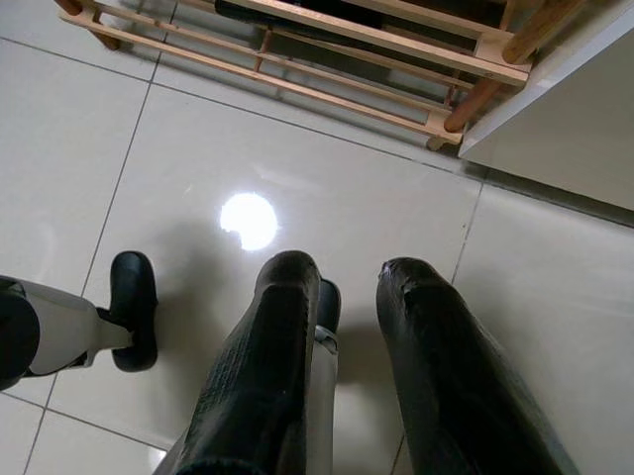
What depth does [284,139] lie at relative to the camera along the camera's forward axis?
2.273 ft

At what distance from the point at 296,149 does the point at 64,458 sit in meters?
0.657

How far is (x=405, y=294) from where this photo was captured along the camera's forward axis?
0.077m

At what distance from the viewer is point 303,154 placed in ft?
2.263

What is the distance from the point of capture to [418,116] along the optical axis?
24.80 inches

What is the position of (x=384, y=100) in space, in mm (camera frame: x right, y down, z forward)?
(111, -218, 660)

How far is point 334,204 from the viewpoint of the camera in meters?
0.684

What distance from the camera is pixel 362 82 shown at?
0.667 m

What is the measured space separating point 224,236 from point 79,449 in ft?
1.429

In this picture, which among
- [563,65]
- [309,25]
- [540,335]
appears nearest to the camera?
[563,65]

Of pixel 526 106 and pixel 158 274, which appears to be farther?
pixel 158 274

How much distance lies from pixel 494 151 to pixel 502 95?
0.355ft

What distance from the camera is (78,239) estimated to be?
71.8 centimetres

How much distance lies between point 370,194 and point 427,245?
0.128 m

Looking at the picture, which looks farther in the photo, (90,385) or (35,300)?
(90,385)

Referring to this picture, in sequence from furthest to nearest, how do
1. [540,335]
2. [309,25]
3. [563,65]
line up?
1. [540,335]
2. [309,25]
3. [563,65]

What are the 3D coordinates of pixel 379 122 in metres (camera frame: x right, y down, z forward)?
(0.106, -0.188, 0.682)

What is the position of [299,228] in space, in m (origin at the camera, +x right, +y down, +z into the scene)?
(-0.030, -0.008, 0.688)

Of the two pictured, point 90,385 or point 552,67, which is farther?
point 90,385

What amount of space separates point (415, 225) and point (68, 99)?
66.2 centimetres

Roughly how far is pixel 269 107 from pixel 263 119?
0.024 m

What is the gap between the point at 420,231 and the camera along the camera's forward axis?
0.673 meters

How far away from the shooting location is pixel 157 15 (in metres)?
0.703
